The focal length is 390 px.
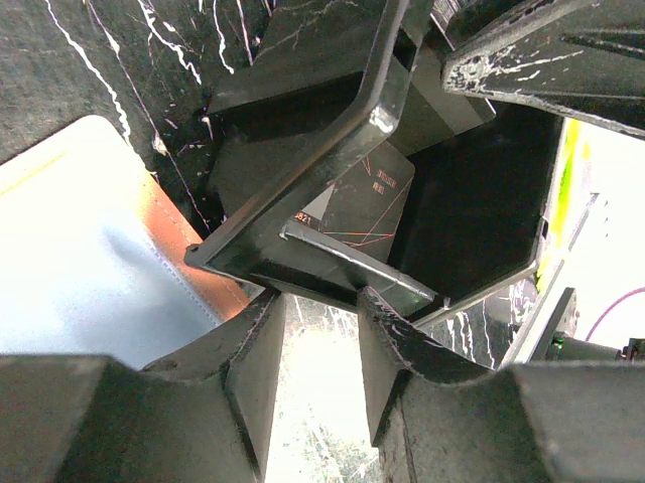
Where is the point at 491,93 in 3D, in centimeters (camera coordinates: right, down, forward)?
(5.3, -4.8, 12.4)

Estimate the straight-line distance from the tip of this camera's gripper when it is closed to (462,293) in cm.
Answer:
6.8

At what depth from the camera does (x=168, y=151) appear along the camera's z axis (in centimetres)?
12.8

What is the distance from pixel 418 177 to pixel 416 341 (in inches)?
4.99

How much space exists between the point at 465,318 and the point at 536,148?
0.525 feet

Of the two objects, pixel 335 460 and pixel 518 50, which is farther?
pixel 335 460

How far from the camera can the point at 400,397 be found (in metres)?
0.072

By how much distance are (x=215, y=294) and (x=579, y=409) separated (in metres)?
0.127

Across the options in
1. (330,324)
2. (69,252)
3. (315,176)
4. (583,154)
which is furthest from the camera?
(583,154)

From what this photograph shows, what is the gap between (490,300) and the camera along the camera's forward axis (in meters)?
0.325

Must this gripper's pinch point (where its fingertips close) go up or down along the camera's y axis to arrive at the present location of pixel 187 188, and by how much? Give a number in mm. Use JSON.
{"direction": "up", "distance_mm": 39}

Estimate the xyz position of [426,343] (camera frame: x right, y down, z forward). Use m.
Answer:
(0.024, 0.023, 0.091)

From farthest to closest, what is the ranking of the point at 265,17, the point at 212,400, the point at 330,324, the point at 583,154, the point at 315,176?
the point at 583,154 → the point at 330,324 → the point at 265,17 → the point at 315,176 → the point at 212,400

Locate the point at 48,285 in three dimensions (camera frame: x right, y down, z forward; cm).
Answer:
(-7.7, 1.1, 10.8)

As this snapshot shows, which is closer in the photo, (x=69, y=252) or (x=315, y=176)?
(x=315, y=176)

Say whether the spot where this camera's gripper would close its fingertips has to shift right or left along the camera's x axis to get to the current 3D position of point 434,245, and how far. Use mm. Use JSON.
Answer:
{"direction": "right", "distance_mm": 55}

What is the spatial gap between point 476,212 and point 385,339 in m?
0.109

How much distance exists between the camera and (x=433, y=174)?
19.8 centimetres

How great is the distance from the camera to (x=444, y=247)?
0.184 metres

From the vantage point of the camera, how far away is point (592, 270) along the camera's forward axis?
1.848 feet

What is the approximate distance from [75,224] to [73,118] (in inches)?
1.17

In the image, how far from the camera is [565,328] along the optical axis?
0.459 m

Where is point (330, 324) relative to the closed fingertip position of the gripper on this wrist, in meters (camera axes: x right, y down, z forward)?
(0.005, 0.019, 0.043)

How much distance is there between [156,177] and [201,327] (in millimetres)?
55

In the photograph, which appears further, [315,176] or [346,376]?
[346,376]

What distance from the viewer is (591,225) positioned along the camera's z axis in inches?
20.89

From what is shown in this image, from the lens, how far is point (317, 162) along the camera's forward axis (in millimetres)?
88
